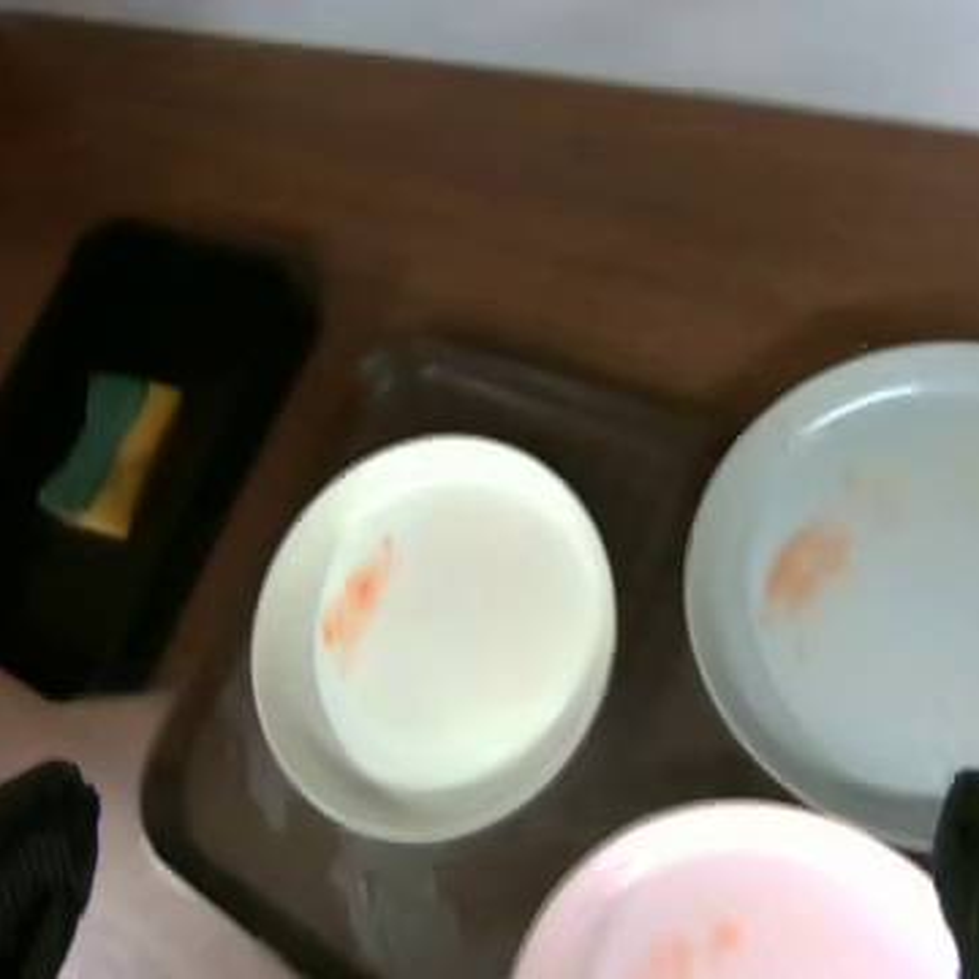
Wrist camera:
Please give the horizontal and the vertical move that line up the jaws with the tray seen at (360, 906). It needs 0.07 m left and 0.27 m down.
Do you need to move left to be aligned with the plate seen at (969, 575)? no
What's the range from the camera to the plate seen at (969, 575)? The camera is 0.35 m from the plate seen at (969, 575).
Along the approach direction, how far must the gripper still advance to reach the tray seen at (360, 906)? Approx. 0.21 m.
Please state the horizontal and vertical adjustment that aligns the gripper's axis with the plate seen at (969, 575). The alignment correction needed for the plate seen at (969, 575) in the gripper frame is 0.18 m right and 0.11 m down.
